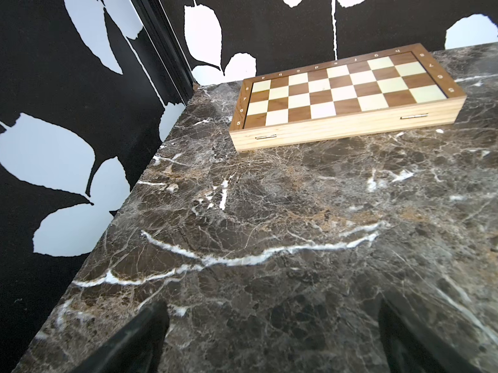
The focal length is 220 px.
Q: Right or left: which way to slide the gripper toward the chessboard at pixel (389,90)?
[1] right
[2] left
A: 1
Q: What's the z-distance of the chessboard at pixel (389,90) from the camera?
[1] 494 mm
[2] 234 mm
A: 2
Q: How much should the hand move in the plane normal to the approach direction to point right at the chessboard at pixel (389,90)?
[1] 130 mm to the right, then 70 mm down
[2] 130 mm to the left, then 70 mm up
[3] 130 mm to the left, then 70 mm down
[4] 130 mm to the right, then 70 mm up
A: 4
